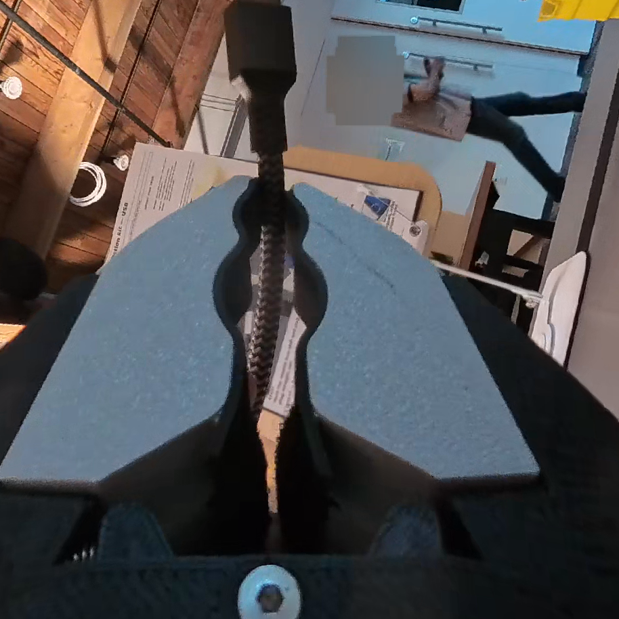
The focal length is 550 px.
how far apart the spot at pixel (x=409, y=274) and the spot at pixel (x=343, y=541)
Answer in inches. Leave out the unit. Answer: 2.0
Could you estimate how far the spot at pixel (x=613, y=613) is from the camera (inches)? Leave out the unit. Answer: 2.3
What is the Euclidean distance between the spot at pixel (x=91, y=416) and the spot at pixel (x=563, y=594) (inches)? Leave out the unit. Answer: 2.2
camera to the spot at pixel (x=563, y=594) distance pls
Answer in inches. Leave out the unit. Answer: 2.4
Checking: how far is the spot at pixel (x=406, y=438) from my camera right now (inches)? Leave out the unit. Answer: 2.8
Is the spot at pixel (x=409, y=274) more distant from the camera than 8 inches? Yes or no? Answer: no
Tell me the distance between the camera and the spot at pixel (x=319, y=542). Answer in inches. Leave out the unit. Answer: 4.3
